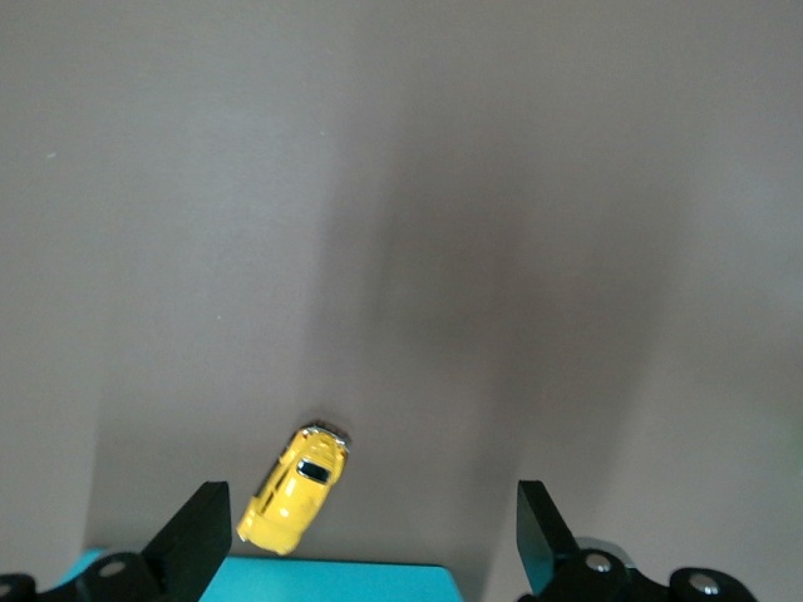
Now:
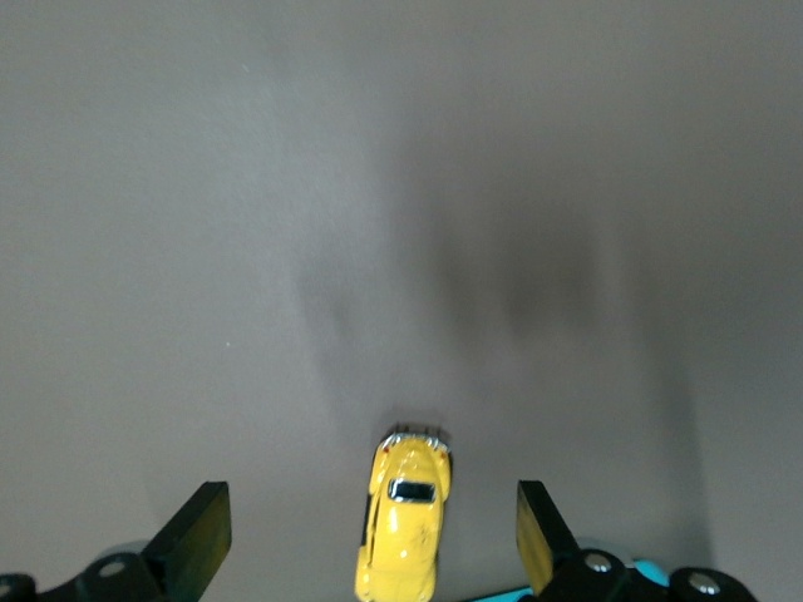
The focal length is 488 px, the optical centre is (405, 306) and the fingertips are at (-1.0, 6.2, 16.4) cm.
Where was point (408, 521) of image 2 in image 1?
[302, 491]
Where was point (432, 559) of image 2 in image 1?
[308, 523]
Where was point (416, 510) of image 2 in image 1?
[311, 485]
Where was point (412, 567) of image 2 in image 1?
[291, 524]
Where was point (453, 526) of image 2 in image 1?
[329, 504]
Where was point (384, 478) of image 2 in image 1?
[297, 455]
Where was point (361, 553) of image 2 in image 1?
[253, 502]
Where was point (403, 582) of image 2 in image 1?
[279, 532]
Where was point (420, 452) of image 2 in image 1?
[328, 445]
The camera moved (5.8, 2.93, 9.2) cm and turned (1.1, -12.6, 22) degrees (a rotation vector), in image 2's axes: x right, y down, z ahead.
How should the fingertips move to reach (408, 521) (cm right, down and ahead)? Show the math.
Match in image 1: (302, 491)
Lens distortion: small
With the camera's turn undone = (302, 491) rotated by (-1.1, 12.6, -22) degrees = (486, 505)
Parallax in x = 486 - 408 = 78 px
Pixels from centre = 486 - 405 = 81 px
Depth = (focal length * move right - pixels from centre * move ahead) / parallax = (488 * 5.8 - 81 * 9.2) / 78 = (2830.4 - 745.2) / 78 = 2085.2 / 78 = 26.7 cm
Right of the camera = (x - centre x) * depth / focal length = (408 - 405) * 26.7 / 488 = 0.2 cm
Down from the camera = (y - centre y) * depth / focal length = (521 - 306) * 26.7 / 488 = 11.8 cm
From the fingertips = (right, down, depth) - fingertips = (0.2, 11.8, 26.7) - (-1.0, 6.2, 16.4) = (1.2, 5.6, 10.3) cm
Between the fingers? no
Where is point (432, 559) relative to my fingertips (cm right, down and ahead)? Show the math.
Match in image 1: (308, 523)
Lens distortion: small
With the camera's turn undone = (308, 523) rotated by (-1.1, 12.6, -22) degrees = (504, 534)
Parallax in x = 504 - 432 = 72 px
Pixels from centre = 504 - 405 = 99 px
Depth = (focal length * move right - pixels from centre * move ahead) / parallax = (488 * 5.8 - 99 * 9.2) / 72 = (2830.4 - 910.8) / 72 = 1919.6 / 72 = 26.7 cm
Right of the camera: about 1.5 cm
Down from the camera: about 14.0 cm
From the fingertips = (right, down, depth) - fingertips = (1.5, 14.0, 26.7) - (-1.0, 6.2, 16.4) = (2.5, 7.8, 10.3) cm
Between the fingers? no
